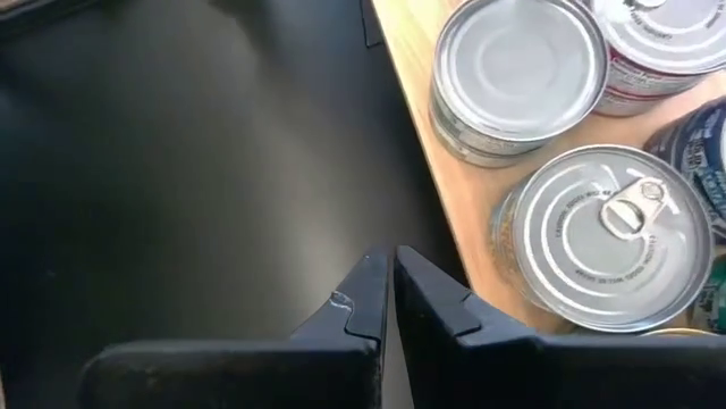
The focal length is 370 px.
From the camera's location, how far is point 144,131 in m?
0.452

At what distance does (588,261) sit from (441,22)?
0.193m

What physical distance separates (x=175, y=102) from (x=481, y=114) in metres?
0.402

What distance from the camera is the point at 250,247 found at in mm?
413

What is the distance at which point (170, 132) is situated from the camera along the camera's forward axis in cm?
44.8

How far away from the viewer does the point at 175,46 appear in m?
0.467

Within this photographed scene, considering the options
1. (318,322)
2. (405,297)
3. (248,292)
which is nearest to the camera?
(318,322)

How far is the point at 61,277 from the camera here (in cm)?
43.4

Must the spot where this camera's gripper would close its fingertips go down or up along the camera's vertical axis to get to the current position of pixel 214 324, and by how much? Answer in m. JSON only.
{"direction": "down", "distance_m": 0.113}

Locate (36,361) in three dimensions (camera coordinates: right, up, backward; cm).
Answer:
(-37.7, -18.1, -42.2)

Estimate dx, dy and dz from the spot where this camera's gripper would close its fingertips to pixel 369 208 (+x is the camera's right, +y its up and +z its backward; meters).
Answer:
(-0.003, 0.015, -0.296)

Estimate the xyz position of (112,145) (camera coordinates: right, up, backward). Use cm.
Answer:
(-31.1, 7.4, -45.4)

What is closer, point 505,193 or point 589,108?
point 589,108

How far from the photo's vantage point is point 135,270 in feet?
1.395

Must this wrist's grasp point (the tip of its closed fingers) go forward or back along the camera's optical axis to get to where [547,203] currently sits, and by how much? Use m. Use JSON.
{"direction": "forward", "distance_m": 0.072}

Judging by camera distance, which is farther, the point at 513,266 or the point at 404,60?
the point at 404,60

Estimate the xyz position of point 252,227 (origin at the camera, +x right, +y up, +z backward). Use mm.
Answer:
(-124, -25, -417)

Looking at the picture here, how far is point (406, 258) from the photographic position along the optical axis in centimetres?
9.3

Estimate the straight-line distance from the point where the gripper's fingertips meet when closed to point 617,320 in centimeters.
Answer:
12.4

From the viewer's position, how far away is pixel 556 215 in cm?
18.0

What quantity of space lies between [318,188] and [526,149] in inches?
10.07

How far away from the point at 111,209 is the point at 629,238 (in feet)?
1.661

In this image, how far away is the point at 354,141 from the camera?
419 mm

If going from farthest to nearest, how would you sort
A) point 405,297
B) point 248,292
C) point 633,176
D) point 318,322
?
point 248,292, point 633,176, point 405,297, point 318,322

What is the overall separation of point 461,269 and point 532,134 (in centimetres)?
22.3

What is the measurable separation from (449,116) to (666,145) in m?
0.125

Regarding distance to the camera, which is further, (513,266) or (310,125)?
(310,125)
